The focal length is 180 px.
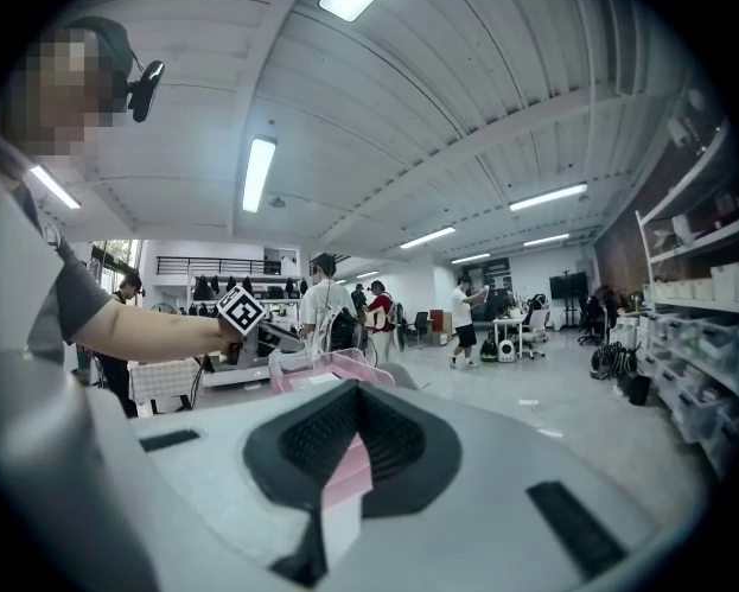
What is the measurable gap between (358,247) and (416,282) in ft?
6.54

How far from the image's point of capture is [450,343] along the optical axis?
4.73 m

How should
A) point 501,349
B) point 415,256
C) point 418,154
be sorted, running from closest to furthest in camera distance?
point 418,154 → point 501,349 → point 415,256

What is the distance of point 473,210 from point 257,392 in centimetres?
482.1

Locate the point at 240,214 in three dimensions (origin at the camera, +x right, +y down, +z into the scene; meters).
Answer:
(-2.159, -1.383, 2.440)

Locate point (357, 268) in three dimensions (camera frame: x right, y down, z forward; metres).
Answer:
(-0.348, -0.800, 5.187)

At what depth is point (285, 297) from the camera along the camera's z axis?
10.086ft

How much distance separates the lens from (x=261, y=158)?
1.13m

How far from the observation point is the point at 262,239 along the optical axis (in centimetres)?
320.2

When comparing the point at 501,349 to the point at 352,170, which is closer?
the point at 352,170

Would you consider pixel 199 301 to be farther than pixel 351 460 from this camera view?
Yes

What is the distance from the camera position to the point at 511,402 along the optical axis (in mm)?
1587

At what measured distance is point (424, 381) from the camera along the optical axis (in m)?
2.62

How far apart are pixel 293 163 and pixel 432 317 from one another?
4.79 metres

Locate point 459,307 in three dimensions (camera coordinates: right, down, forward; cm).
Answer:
(151.6, 20.0, 284.8)

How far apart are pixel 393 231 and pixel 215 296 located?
362.3cm

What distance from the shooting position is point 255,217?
2.66 m

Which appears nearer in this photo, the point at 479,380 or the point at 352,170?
the point at 352,170

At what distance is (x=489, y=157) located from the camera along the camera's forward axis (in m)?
1.63

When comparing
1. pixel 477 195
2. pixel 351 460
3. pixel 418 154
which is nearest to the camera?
pixel 351 460

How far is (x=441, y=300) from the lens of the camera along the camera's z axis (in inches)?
196.24

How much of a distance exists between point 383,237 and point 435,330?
295.9 centimetres

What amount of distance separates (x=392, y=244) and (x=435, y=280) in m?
1.58
